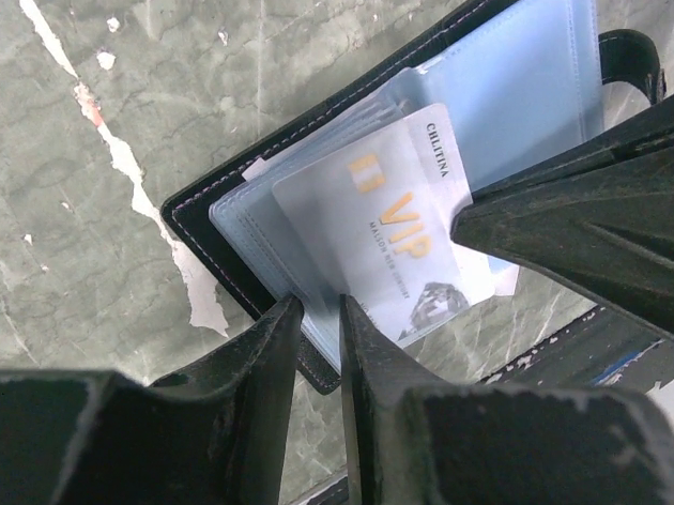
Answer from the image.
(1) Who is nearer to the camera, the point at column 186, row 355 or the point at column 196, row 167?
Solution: Pretty sure it's the point at column 196, row 167.
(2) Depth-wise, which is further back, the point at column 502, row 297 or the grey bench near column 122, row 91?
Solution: The more distant is the point at column 502, row 297.
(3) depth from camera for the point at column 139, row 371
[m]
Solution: The point at column 139, row 371 sits about 0.141 m away.
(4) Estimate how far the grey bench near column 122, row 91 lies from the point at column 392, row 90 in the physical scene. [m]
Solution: 0.077 m
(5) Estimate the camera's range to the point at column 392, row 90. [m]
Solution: I'd estimate 0.129 m.
